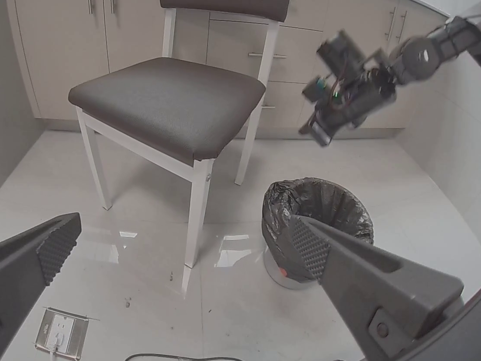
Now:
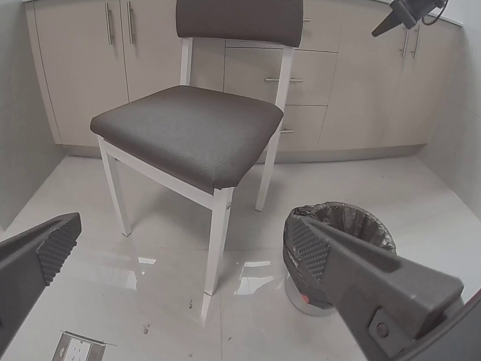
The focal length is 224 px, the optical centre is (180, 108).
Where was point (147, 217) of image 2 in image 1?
[127, 191]
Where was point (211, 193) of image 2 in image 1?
[191, 164]
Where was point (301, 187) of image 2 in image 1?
[280, 163]
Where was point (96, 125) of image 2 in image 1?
[74, 96]
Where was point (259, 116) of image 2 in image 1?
[241, 89]
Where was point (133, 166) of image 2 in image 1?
[112, 138]
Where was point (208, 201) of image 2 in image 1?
[188, 173]
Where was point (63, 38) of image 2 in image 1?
[42, 7]
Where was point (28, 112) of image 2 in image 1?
[5, 85]
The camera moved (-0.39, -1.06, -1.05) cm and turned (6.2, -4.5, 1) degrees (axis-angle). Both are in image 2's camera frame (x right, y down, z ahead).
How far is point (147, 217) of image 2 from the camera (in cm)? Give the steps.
Same point in image 1: (127, 191)
Lens distortion: too large to triangulate
Estimated depth ≈ 77.2 cm
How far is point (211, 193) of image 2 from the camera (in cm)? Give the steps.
Same point in image 1: (191, 164)
Lens distortion: small
With the camera's turn undone = (191, 164) rotated by (-6.2, 4.5, -1) degrees = (211, 191)
Disparity in y = 191 − 193 = -2 px, too small to triangulate
Estimated depth ≈ 35.9 cm
